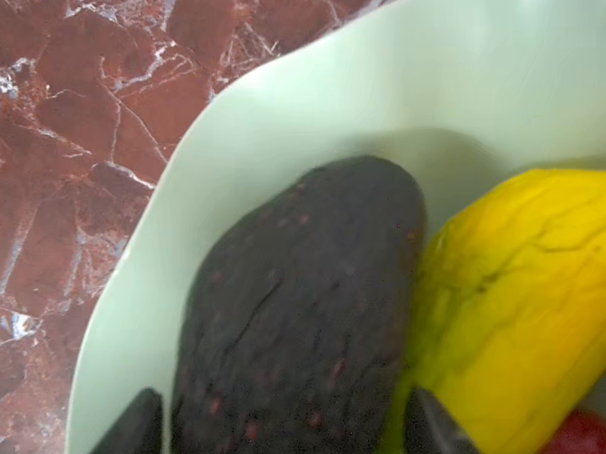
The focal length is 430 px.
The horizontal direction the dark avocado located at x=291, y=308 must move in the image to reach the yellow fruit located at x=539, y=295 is right.
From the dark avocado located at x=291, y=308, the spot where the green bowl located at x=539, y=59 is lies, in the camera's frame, 6.9 centimeters right, 5.3 centimeters up and 3.3 centimeters forward.
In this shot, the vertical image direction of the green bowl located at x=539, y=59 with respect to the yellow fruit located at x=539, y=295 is up.
